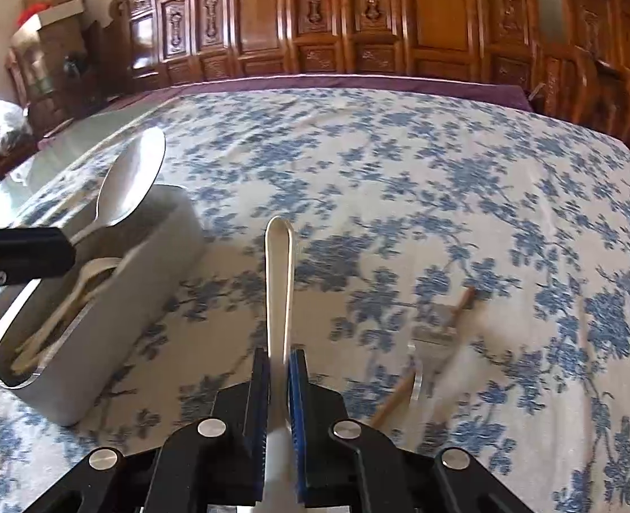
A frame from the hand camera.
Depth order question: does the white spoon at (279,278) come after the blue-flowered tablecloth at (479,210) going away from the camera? No.
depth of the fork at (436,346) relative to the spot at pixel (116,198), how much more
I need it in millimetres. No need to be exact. 59
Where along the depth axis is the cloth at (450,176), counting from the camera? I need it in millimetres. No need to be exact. 343
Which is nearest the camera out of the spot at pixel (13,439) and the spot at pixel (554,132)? spot at pixel (13,439)
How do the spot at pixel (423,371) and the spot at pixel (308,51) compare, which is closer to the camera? spot at pixel (423,371)
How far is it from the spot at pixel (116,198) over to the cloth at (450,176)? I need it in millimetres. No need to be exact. 315
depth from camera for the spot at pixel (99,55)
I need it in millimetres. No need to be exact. 1530
